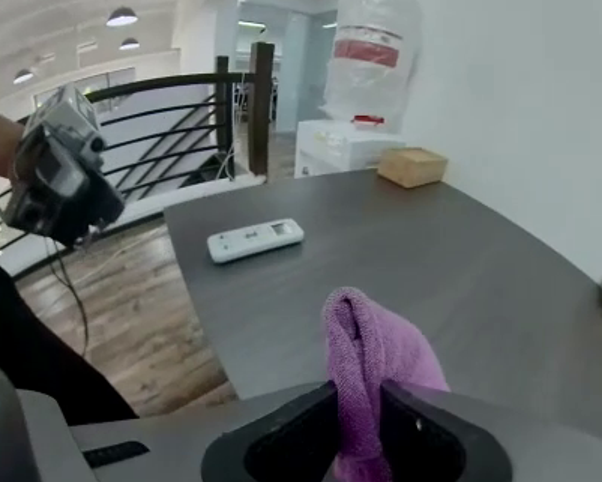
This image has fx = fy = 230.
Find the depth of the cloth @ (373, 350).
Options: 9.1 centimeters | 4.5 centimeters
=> 9.1 centimeters
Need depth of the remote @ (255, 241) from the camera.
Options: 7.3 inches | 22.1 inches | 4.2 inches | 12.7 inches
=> 12.7 inches
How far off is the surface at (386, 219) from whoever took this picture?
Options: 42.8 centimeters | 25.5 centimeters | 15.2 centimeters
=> 42.8 centimeters
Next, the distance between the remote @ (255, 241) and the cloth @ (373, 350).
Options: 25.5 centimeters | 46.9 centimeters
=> 25.5 centimeters
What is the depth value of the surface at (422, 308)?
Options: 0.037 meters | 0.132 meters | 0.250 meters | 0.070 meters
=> 0.250 meters
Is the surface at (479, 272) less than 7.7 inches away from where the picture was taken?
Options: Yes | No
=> No
